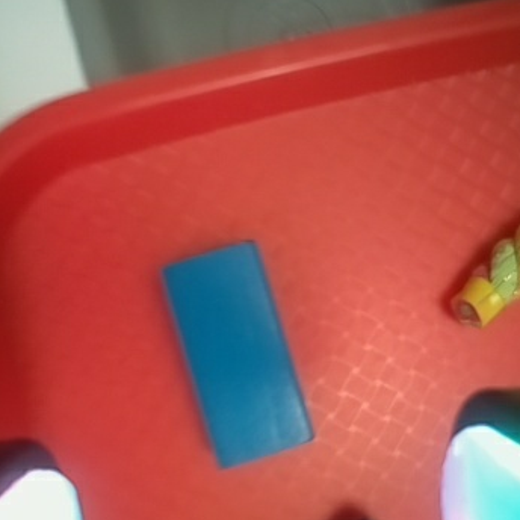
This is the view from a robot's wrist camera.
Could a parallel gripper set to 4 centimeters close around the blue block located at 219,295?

yes

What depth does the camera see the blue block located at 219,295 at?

approx. 14.2 centimeters

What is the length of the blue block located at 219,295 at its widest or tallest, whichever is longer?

approx. 5.9 centimeters

